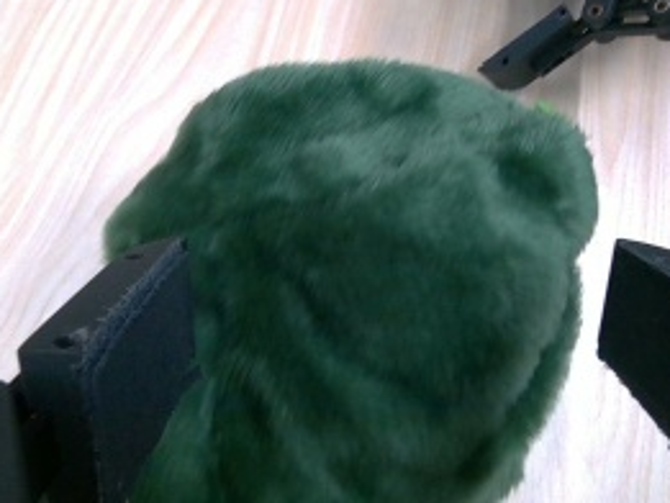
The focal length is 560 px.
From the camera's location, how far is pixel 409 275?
4.38 inches

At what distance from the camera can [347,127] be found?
129mm

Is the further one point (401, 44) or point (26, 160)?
point (401, 44)

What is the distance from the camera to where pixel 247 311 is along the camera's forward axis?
0.12 meters

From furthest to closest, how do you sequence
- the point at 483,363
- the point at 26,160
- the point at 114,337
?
the point at 26,160
the point at 483,363
the point at 114,337

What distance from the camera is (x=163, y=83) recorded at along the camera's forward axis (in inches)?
9.25

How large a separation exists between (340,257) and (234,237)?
26 millimetres

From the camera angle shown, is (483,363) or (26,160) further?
(26,160)

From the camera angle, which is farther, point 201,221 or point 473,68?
point 473,68

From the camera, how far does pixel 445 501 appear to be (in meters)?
0.12

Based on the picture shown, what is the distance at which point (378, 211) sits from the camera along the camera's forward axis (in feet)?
0.37

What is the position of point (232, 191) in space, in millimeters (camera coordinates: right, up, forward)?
(-23, 14, 128)

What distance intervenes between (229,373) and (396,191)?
0.162 feet

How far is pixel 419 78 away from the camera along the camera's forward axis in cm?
13.4

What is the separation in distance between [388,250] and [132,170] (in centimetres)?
14.1

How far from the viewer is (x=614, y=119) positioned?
0.24 meters

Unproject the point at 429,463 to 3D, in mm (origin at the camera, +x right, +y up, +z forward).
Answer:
(20, -44, 116)

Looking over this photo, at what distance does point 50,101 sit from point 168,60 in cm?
5.1

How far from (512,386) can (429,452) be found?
0.072ft

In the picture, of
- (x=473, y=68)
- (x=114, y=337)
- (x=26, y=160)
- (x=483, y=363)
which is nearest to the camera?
(x=114, y=337)

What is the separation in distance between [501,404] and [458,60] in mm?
185

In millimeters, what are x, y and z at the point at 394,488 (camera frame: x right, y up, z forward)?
(12, -50, 117)

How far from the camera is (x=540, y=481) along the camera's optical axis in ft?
0.59
